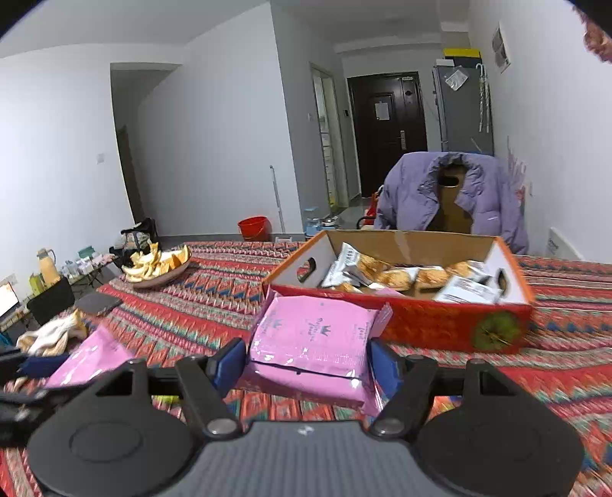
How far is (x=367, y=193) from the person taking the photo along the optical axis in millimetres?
4650

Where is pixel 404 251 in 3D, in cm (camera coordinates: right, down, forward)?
(17.3, -4.5, 48.9)

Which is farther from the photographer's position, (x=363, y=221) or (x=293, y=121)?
(x=293, y=121)

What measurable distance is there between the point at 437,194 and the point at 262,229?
2198 mm

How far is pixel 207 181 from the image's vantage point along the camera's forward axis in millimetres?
3142

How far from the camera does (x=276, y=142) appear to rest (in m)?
2.604

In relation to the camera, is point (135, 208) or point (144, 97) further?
point (135, 208)

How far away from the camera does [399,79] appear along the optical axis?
349.0 centimetres

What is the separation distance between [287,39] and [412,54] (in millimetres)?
2216

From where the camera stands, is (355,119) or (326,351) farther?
(355,119)

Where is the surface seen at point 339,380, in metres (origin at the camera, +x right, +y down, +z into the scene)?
(0.013, 0.045, 0.115)

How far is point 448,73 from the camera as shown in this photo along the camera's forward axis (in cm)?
197.9

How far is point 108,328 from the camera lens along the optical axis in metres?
0.435

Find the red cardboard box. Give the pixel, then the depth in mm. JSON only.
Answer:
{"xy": [420, 325], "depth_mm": 289}

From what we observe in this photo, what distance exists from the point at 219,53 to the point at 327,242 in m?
3.139

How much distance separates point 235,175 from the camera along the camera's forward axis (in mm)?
2955

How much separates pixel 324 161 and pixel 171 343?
3.384 m

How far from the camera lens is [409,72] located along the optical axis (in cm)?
335.0
